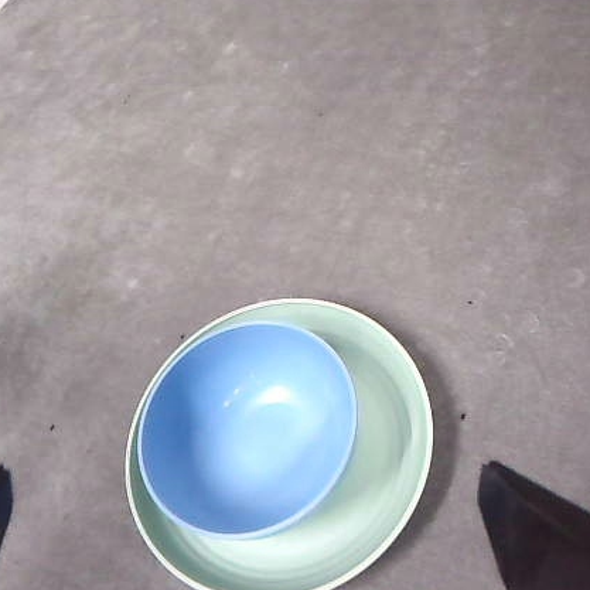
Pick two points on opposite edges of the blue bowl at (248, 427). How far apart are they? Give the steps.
True size ~ 13.2 cm
Opposite edges: (247, 324), (247, 536)
Size in pixels = 536 - 324 = 212 px
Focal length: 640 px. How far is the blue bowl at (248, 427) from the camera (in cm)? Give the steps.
Depth = focal length * true size / size in pixels = 640 * 13.2 / 212 = 39.8 cm
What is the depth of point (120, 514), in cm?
43.7
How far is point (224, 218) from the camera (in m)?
0.55
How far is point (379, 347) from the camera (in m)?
0.42
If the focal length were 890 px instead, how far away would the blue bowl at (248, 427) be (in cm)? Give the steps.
Depth = focal length * true size / size in pixels = 890 * 13.2 / 212 = 55.4 cm
